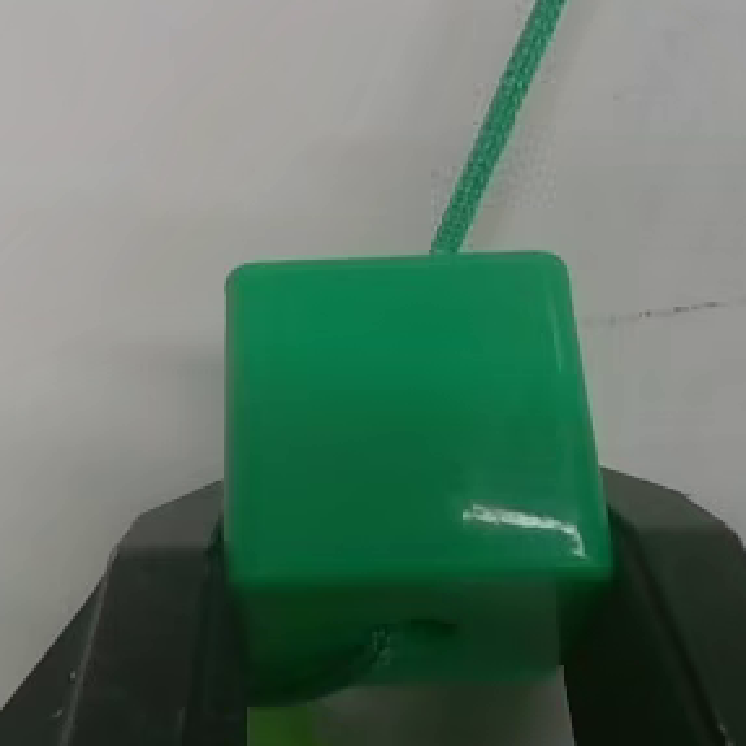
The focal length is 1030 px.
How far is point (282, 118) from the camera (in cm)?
12.4
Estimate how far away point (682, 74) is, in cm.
11.6
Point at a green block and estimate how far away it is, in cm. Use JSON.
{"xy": [414, 474], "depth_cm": 7.7}
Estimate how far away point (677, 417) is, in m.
0.110
